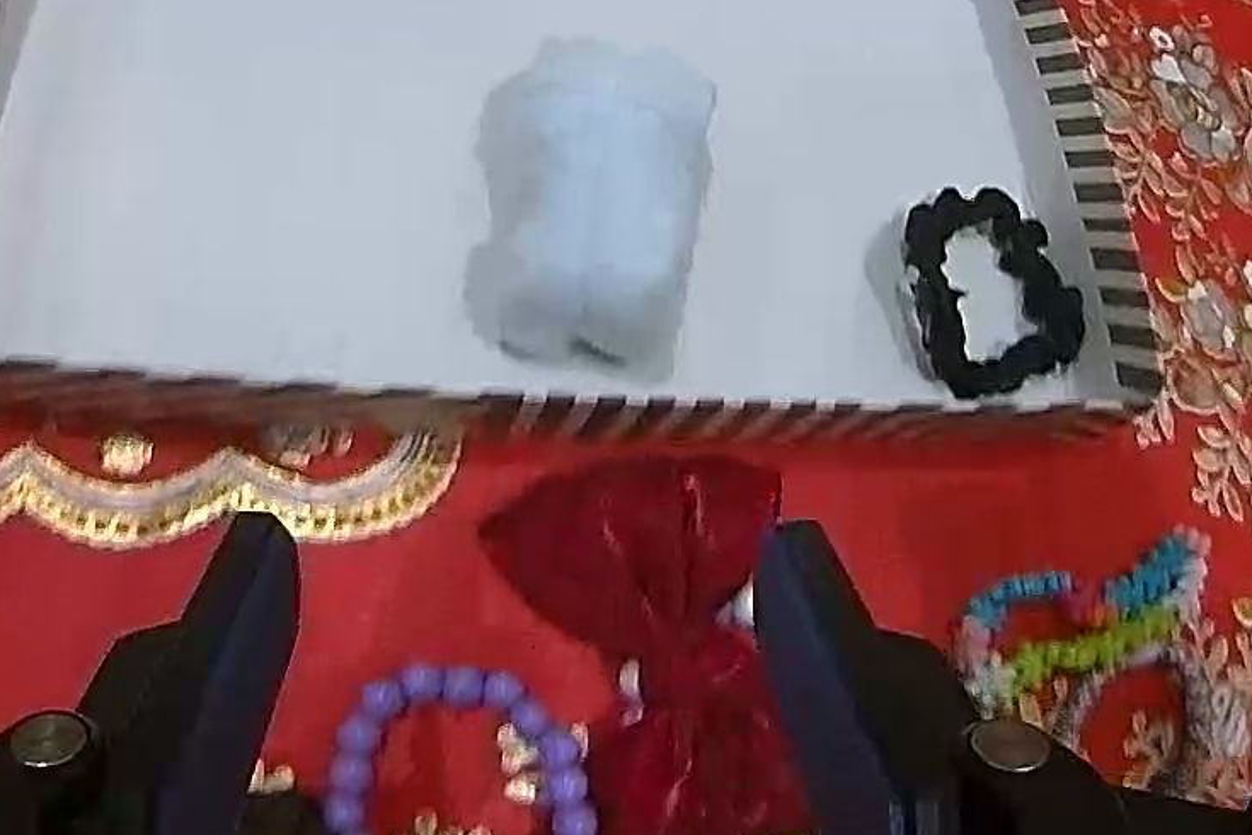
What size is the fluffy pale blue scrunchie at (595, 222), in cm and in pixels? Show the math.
Real span ≈ 8.2 cm
Opposite edges: (561, 362), (611, 42)
Apparent span = √((611 - 561)² + (362 - 42)²) = 324 px
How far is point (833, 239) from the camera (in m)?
0.293
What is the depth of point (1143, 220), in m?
0.319
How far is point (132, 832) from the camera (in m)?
0.069
